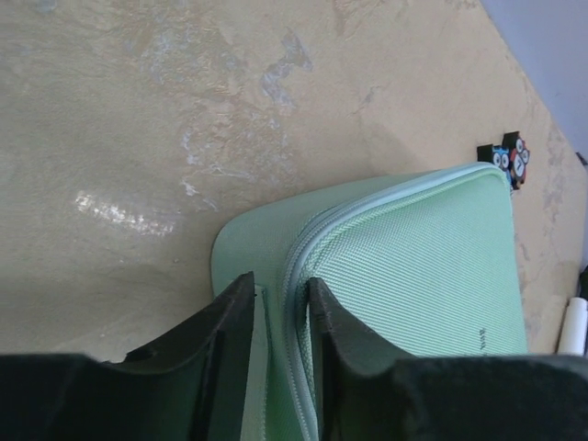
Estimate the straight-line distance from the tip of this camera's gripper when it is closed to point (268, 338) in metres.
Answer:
0.027

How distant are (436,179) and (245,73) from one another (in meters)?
0.139

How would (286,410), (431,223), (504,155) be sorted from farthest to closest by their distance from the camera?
(504,155), (431,223), (286,410)

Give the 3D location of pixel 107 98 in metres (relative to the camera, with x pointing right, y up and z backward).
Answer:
(-0.099, 0.064, -0.183)

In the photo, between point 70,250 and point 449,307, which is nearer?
point 70,250

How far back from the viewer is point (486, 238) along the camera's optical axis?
243 mm

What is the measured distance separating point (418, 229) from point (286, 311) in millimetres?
94

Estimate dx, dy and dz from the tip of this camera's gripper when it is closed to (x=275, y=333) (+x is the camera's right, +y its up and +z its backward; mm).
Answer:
(-2, -22, -3)

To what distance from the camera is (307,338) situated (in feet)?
0.485

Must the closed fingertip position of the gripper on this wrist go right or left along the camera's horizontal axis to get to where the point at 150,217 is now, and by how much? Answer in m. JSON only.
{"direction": "left", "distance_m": 0.074}

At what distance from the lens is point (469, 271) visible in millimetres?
228

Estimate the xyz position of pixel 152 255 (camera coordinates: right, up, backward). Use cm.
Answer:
(-8.1, -1.8, -19.6)

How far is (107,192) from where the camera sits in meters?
0.183

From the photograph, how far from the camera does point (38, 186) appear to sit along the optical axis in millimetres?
165

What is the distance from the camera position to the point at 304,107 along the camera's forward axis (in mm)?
265

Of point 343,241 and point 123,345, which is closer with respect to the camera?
point 343,241

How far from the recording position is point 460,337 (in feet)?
0.725

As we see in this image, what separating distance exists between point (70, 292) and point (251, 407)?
4.04 inches

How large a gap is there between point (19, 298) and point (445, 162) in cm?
37.8

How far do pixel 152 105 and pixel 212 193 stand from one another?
59mm

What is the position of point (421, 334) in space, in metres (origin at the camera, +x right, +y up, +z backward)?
(0.067, -0.062, -0.197)

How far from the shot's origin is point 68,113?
17.2 centimetres

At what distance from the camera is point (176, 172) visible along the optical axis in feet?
0.674

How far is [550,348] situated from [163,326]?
650 mm

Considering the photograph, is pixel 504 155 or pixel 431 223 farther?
pixel 504 155

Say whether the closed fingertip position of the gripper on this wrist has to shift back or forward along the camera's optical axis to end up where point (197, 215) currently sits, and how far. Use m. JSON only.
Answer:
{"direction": "forward", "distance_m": 0.065}

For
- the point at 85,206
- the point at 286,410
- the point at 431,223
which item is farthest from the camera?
the point at 431,223
